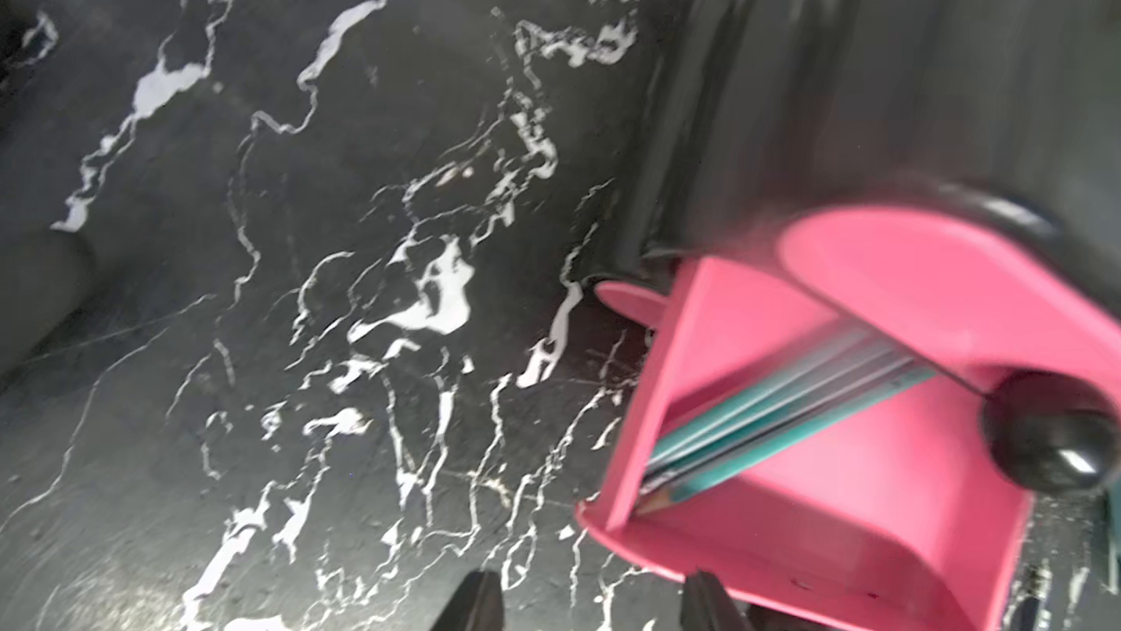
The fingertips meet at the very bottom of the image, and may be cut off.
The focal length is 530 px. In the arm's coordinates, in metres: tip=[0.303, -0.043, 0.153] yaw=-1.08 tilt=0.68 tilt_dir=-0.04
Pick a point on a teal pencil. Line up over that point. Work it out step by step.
Teal pencil: pixel (683, 488)
Going straight down, the gripper lands at: (470, 462)
Offset right in the image ≈ 0.058 m
Offset up in the image ≈ 0.001 m
Image right, in the arm's axes = (cos(yaw), sin(yaw)) = (cos(-1.08), sin(-1.08)) = (0.471, -0.882)
Image up, in the arm's axes = (-sin(yaw), cos(yaw)) = (0.882, 0.471)
Move = offset right · image right + offset up · image up = 0.058 · (0.471, -0.882) + 0.001 · (0.882, 0.471) = (0.028, -0.051) m
Target = tip + move = (0.303, -0.043) + (0.028, -0.051) = (0.331, -0.094) m
Length of the move = √(0.028² + (-0.051)²) = 0.058 m
Lined up before the move (within 0.02 m)? 0.058 ≥ 0.02, so no
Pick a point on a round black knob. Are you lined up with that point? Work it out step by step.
Round black knob: pixel (1054, 433)
Going straight down, the gripper lands at: (470, 462)
Offset right in the image ≈ 0.121 m
Offset up in the image ≈ 0.024 m
Image right, in the arm's axes = (cos(yaw), sin(yaw)) = (cos(-1.08), sin(-1.08)) = (0.471, -0.882)
Image up, in the arm's axes = (-sin(yaw), cos(yaw)) = (0.882, 0.471)
Move = offset right · image right + offset up · image up = 0.121 · (0.471, -0.882) + 0.024 · (0.882, 0.471) = (0.078, -0.095) m
Target = tip + move = (0.303, -0.043) + (0.078, -0.095) = (0.381, -0.138) m
Length of the move = √(0.078² + (-0.095)²) = 0.123 m
Lined up (within 0.02 m)? 0.123 ≥ 0.02, so no
